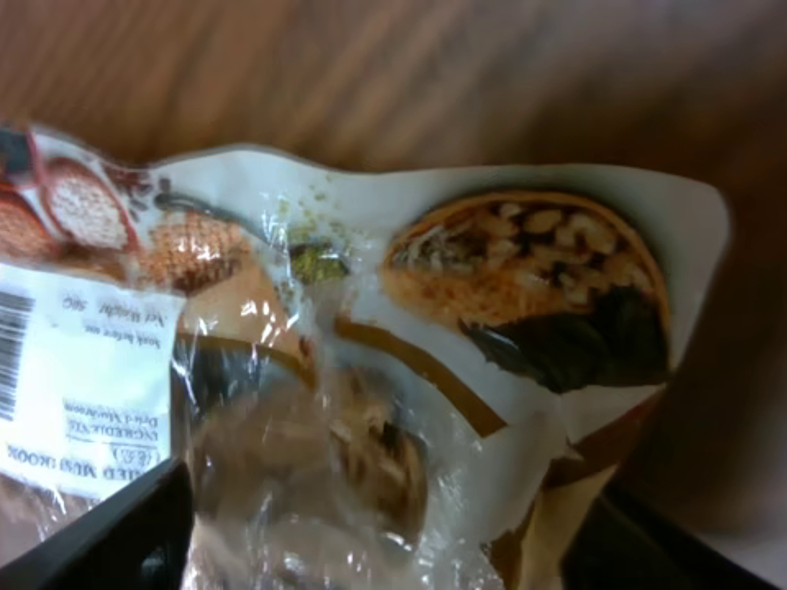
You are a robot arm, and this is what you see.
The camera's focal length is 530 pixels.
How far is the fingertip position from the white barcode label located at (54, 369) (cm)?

The Euclidean distance from the gripper fingertips to the white barcode label located at (54, 369) is 7.8 cm.

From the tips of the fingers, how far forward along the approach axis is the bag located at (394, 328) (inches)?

Along the gripper's pointing direction, the bag located at (394, 328) lies ahead of the fingertips by 0.2 in.

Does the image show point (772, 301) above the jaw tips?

Yes.

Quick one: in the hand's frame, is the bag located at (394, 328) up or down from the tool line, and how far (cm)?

In gripper coordinates, the vertical correction needed to align with the bag located at (394, 328) is 2.9 cm up.

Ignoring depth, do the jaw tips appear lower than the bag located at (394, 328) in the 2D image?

Yes.

